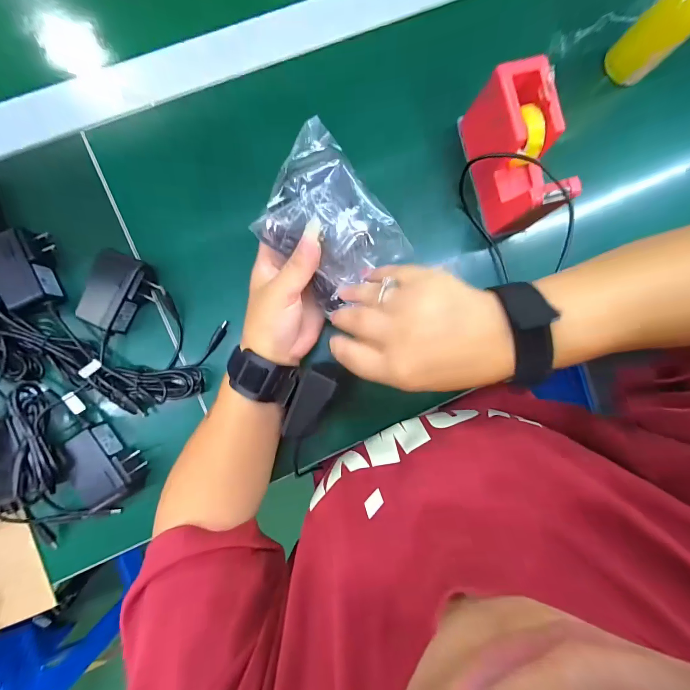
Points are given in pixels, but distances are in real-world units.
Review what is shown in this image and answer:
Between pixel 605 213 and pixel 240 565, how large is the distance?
1.864 meters

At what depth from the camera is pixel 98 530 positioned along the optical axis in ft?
1.188

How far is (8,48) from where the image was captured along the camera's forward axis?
1.458 feet

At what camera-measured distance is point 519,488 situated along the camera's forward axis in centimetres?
20.6

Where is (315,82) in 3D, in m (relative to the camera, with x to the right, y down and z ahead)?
(-0.031, -0.273, 0.340)

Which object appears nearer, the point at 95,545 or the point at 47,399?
the point at 47,399

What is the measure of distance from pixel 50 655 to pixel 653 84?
7.433ft

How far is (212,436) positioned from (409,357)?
178mm

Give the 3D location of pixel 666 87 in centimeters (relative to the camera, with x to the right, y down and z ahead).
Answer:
(104.2, -83.5, 105.7)

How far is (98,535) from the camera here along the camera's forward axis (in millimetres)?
363

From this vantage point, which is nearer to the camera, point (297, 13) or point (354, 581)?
point (354, 581)

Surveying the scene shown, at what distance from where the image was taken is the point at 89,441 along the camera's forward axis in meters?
0.292

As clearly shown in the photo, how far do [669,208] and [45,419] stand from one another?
175.9 cm

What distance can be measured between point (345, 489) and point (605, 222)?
179.0 centimetres

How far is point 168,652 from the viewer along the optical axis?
0.191 metres

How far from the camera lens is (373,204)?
258mm

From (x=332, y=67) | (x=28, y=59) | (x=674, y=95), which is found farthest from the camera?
(x=674, y=95)

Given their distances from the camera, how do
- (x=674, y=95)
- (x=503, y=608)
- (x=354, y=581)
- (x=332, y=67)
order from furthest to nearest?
(x=674, y=95), (x=332, y=67), (x=354, y=581), (x=503, y=608)

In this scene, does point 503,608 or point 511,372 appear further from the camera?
point 511,372

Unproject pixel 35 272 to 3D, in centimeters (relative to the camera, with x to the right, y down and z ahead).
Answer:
(-27.9, -6.5, 29.4)

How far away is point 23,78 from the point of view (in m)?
0.466

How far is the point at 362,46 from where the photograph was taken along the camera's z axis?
0.329m

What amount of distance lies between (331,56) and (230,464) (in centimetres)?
40.5
